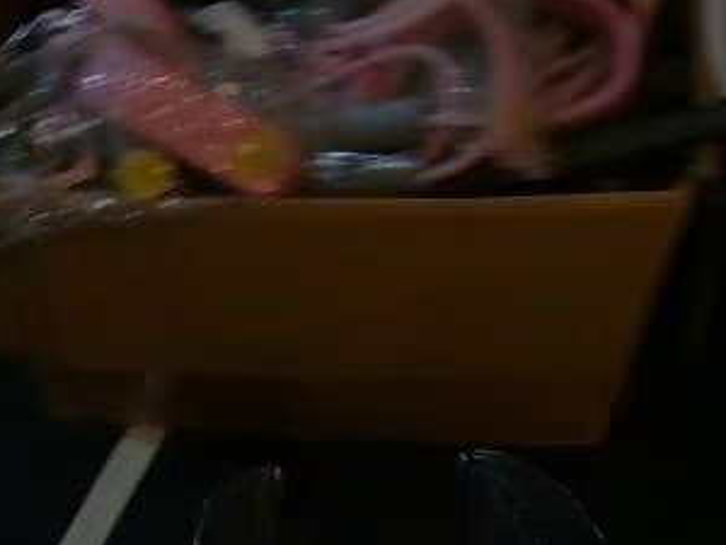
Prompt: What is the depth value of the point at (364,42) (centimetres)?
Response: Roughly 65.5 cm.

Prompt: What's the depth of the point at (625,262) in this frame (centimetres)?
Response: Roughly 62.2 cm.

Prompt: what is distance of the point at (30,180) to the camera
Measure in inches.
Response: Roughly 23.5 in.

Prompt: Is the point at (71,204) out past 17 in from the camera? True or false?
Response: True.

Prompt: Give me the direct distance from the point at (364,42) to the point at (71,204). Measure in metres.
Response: Roughly 0.214 m.

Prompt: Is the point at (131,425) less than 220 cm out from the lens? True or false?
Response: True.

